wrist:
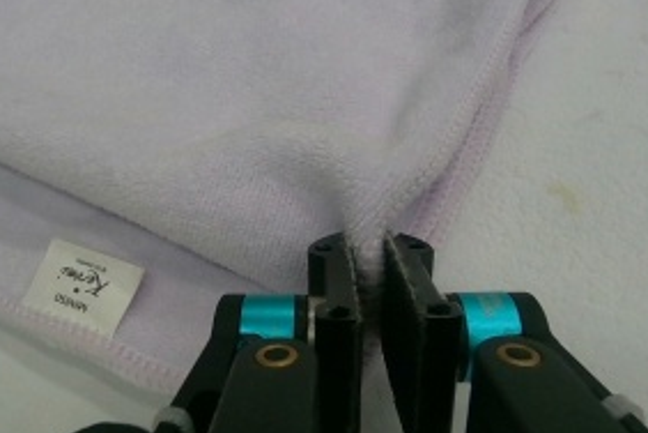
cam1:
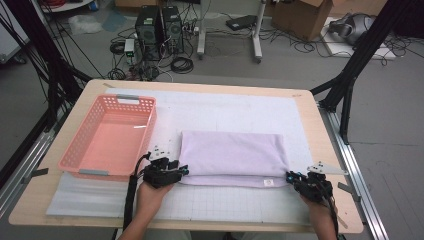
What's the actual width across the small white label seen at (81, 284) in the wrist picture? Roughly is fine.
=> 21 mm.
